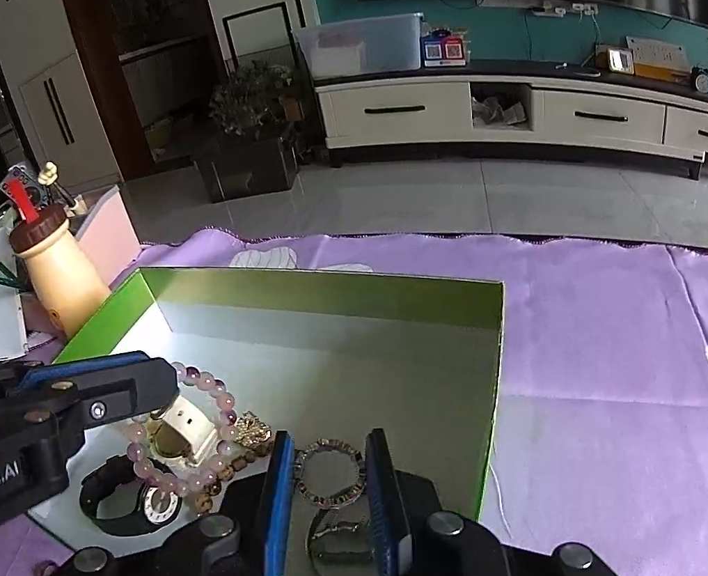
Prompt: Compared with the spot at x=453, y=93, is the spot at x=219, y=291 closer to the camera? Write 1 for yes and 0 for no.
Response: 1

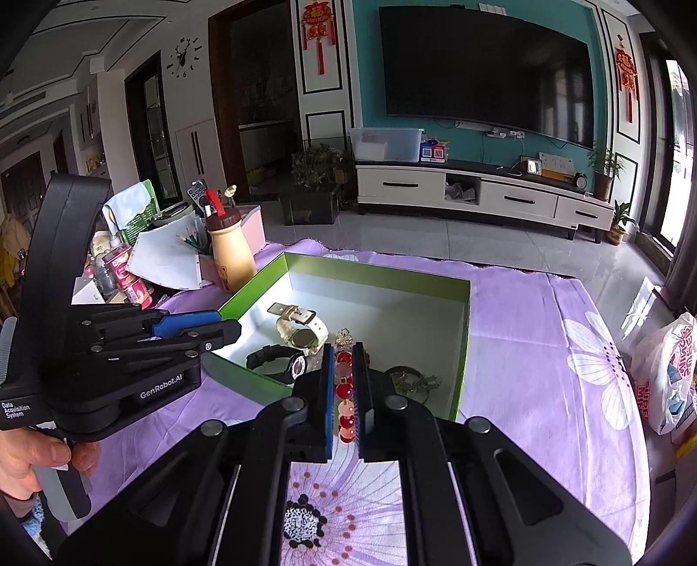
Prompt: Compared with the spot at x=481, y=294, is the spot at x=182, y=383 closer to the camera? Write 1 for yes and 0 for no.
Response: 1

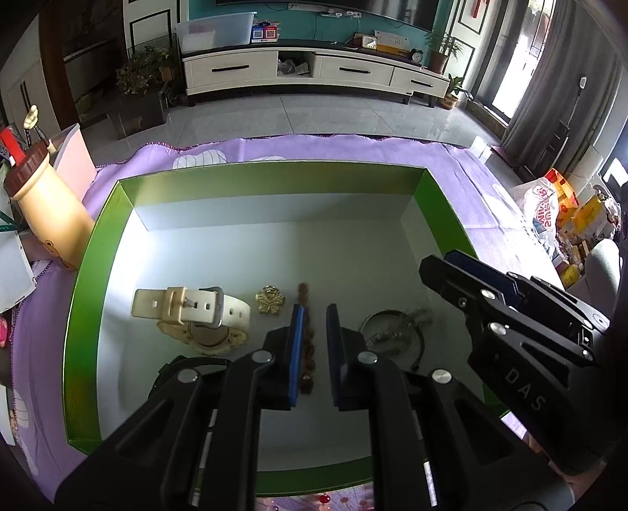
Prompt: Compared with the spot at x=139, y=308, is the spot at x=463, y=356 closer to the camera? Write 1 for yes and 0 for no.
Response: 0

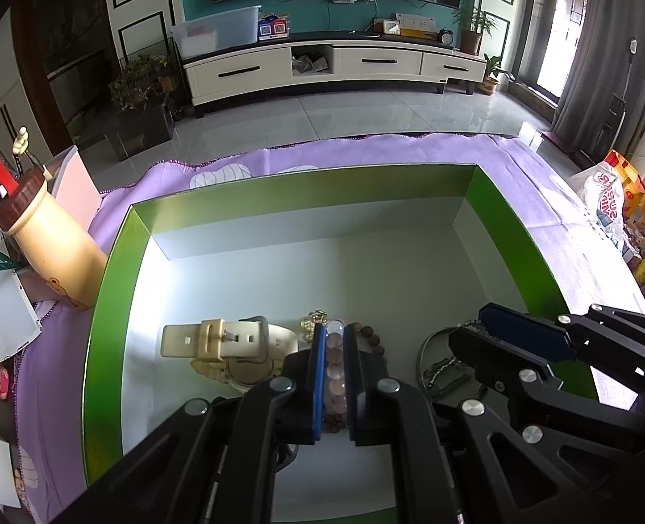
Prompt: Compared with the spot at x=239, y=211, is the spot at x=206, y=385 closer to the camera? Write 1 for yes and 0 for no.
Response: 1

